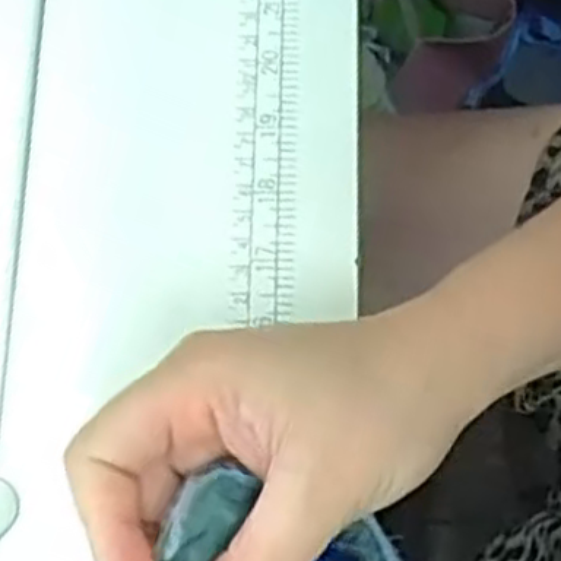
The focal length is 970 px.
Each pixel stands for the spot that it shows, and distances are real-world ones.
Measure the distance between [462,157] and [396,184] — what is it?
0.041 m

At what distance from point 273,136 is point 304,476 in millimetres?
146

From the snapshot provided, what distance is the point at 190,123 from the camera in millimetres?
361

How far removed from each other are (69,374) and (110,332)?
0.063 feet

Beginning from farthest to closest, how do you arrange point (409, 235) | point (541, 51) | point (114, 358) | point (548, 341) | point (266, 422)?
point (541, 51), point (409, 235), point (114, 358), point (548, 341), point (266, 422)

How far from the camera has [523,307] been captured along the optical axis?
281mm

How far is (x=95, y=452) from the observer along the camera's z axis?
25.1 cm

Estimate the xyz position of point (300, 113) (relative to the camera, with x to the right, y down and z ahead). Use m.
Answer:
(0.008, -0.062, 0.356)

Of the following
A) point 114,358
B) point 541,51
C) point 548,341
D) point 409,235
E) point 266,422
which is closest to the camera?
point 266,422

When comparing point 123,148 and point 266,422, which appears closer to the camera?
point 266,422

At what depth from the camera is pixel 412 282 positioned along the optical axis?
0.506 m

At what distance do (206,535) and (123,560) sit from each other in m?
0.027

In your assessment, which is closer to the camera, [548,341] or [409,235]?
[548,341]

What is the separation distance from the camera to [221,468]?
0.263m

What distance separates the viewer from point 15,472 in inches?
12.97

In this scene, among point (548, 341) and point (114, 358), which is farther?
point (114, 358)

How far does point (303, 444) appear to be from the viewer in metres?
0.252

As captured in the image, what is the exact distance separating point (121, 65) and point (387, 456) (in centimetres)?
19.3

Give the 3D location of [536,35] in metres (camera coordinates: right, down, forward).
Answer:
(0.237, -0.226, 0.867)

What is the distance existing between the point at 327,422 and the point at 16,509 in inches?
5.01

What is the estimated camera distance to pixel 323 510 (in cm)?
25.2

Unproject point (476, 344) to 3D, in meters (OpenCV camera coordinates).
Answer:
(0.057, 0.018, 0.275)

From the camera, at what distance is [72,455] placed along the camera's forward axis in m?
0.252
